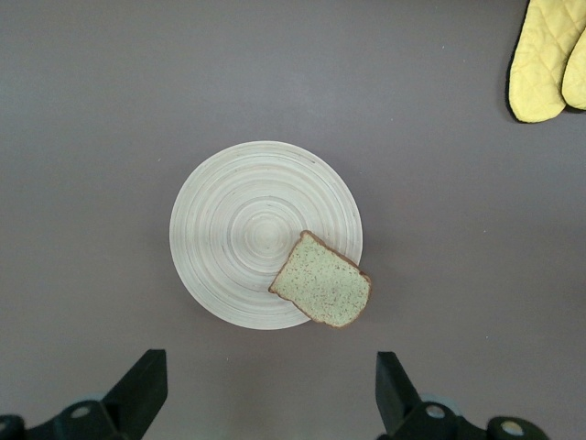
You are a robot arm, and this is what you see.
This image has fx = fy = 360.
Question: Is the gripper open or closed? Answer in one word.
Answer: Open

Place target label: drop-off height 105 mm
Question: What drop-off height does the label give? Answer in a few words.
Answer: 105 mm

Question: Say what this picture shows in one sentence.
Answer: It shows a slice of bread partly overhanging a round, pale plate on a grey surface, seen from above by a camera near a black gripper.

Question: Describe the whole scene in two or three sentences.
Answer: A slice of bread rests on the lower right edge of a round, whitish plate with concentric rings, set on a plain grey surface. A yellow quilted item that looks like an oven mitt is partly visible in the top right corner. Two black gripper fingers reach in from the bottom of the view.

Question: what is distance of the spot at pixel (x=170, y=378) to the camera
Answer: Around 634 millimetres.

